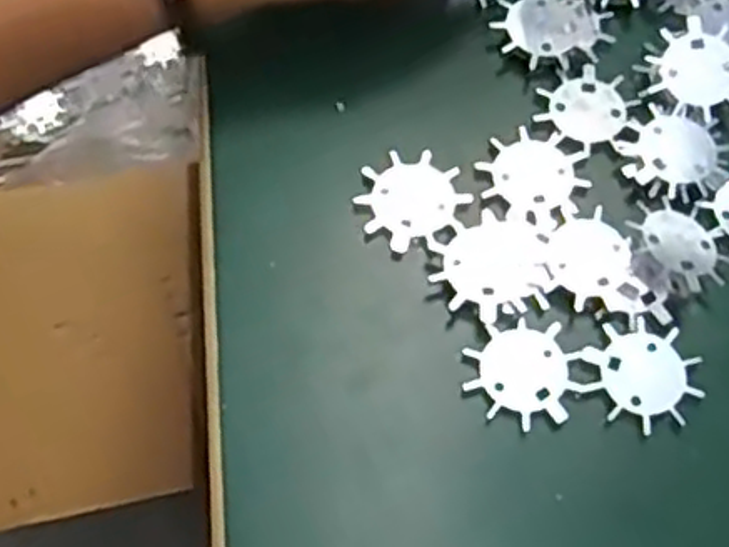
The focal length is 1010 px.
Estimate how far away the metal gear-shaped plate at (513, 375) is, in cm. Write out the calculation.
Endpoints: (461, 386), (578, 386)
Physical size ≈ 4.0 cm
Size in the image = 578 - 461 = 117 px
Depth = focal length · physical size / size in the image = 1010 · 4.0 / 117 = 34.5 cm
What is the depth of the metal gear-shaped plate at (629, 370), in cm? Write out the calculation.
Endpoints: (572, 358), (701, 358)
Physical size ≈ 4.4 cm
Size in the image = 701 - 572 = 129 px
Depth = focal length · physical size / size in the image = 1010 · 4.4 / 129 = 34.4 cm
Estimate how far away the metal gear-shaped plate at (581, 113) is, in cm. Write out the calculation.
Endpoints: (533, 117), (628, 117)
Physical size ≈ 3.6 cm
Size in the image = 628 - 533 = 95 px
Depth = focal length · physical size / size in the image = 1010 · 3.6 / 95 = 38.3 cm
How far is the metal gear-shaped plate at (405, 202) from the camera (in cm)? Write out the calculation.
Endpoints: (366, 223), (459, 174)
Physical size ≈ 3.8 cm
Size in the image = √((459 - 366)² + (223 - 174)²) = 105 px
Depth = focal length · physical size / size in the image = 1010 · 3.8 / 105 = 36.6 cm
